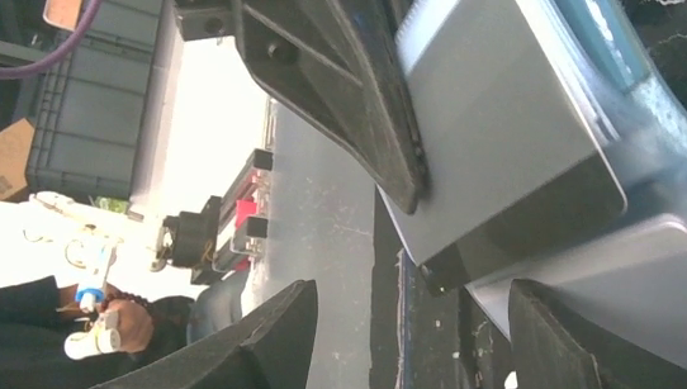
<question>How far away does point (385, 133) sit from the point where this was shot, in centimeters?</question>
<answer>14</answer>
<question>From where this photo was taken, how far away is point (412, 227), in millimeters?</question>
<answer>160</answer>
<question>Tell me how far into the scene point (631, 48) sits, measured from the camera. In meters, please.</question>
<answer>0.09</answer>
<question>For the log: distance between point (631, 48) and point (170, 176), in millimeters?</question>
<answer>2353</answer>
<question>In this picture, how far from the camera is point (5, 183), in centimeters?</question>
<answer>231</answer>
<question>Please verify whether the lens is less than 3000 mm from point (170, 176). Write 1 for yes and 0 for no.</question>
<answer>1</answer>
